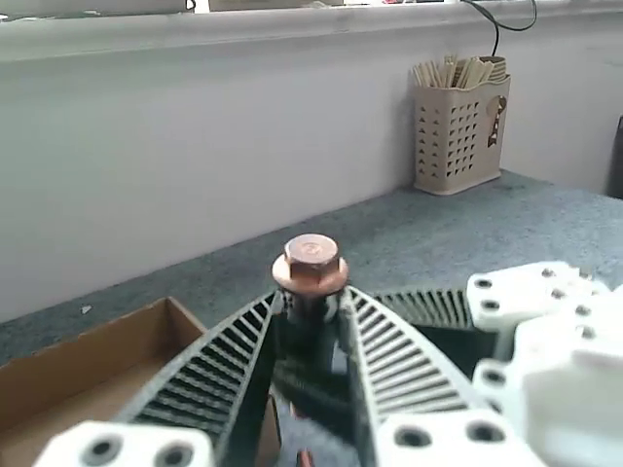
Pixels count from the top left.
Between the spot at pixel (339, 235) and the spot at pixel (218, 293), the greater distance from the camera belongs to the spot at pixel (339, 235).
Looking through the camera, the spot at pixel (501, 380) is about 4.5 inches away.
Between the spot at pixel (387, 111) and the spot at pixel (382, 257), the one more in the foreground is the spot at pixel (382, 257).
The image puts the spot at pixel (494, 235) at a depth of 21.2 inches.
